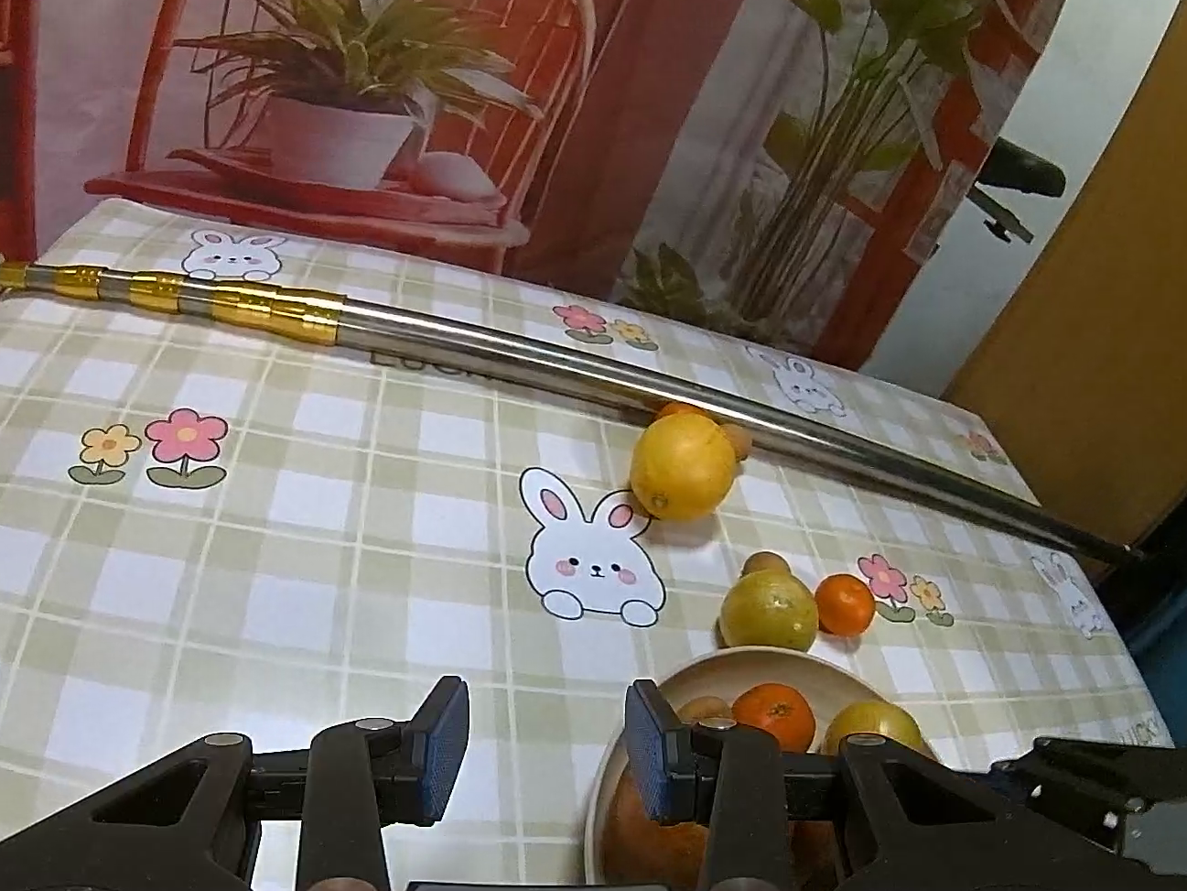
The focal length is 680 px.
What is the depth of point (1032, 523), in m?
0.510
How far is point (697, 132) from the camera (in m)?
0.605
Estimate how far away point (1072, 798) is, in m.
0.174
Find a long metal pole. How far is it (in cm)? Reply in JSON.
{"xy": [304, 316], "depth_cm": 36.0}
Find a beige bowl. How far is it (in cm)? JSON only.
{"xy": [726, 671], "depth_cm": 28.2}
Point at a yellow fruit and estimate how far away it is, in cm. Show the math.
Location: (685, 464)
Opposite edges: (683, 413), (683, 520)
Span in pixels = 520 - 413 = 107 px
Physical span ~ 5.6 cm
Distance = focal length * physical span / span in pixels = 680 * 5.6 / 107 = 35.6 cm
